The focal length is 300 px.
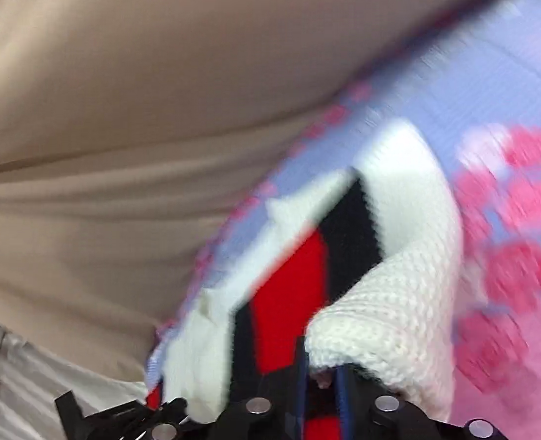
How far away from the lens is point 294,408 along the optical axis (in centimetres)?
7.3

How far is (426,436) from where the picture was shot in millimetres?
52

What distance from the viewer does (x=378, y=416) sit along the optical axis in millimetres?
64

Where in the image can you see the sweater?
[395, 319]

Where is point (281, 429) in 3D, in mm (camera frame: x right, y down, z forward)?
(1, 54, 66)

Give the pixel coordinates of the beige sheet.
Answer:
[119, 87]

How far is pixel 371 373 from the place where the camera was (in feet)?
0.265

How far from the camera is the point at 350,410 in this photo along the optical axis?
70 millimetres

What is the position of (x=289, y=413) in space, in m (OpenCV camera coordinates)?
(0.004, 0.052, 0.071)

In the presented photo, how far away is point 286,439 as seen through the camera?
6.3cm

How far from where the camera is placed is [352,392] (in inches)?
3.00

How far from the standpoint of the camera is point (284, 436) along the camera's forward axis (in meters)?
0.064
